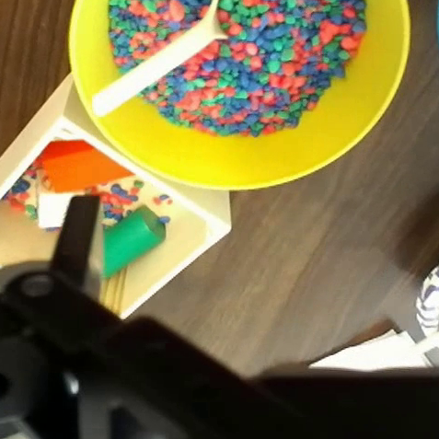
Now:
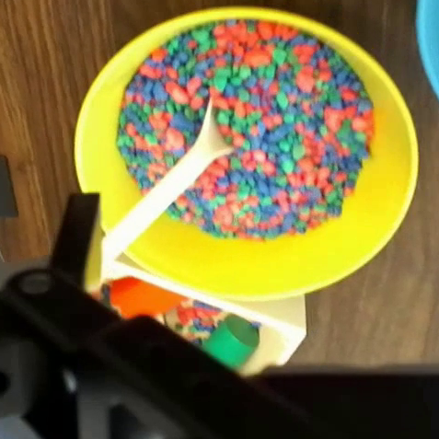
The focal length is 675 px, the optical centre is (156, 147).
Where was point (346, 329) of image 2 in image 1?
[243, 239]
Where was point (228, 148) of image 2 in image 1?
[224, 35]
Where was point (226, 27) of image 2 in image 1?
out of view
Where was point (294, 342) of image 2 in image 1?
[215, 237]
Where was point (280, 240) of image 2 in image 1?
[231, 138]
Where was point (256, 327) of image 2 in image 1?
[164, 221]
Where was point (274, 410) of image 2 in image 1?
on the gripper
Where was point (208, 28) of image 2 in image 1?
out of view
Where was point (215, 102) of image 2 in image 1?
out of view
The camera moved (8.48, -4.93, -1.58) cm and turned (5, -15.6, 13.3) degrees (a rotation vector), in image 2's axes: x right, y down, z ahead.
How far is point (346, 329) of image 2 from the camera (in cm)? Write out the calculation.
Match in image 1: (243, 239)
Lens distortion: small
Corrected for the turn = (243, 239) rotated by (-5, 15.6, -13.3) degrees = (472, 262)
Shift in x = 472 - 346 = 126 px
Pixels from centre = 472 - 156 = 316 px
Depth = (focal length * move right - pixels from centre * move ahead) / shift = (675 * 8.48 - 316 * (-1.58)) / 126 = (5724 - (-499.28)) / 126 = 6223.28 / 126 = 49.4 cm
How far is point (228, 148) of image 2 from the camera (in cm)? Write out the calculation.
Match in image 1: (224, 35)
Lens distortion: small
Corrected for the turn = (224, 35) rotated by (-5, 15.6, -13.3) degrees = (393, 54)
Shift in x = 393 - 228 = 165 px
Pixels from centre = 393 - 156 = 237 px
Depth = (focal length * move right - pixels from centre * move ahead) / shift = (675 * 8.48 - 237 * (-1.58)) / 165 = (5724 - (-374.46)) / 165 = 6098.46 / 165 = 37.0 cm
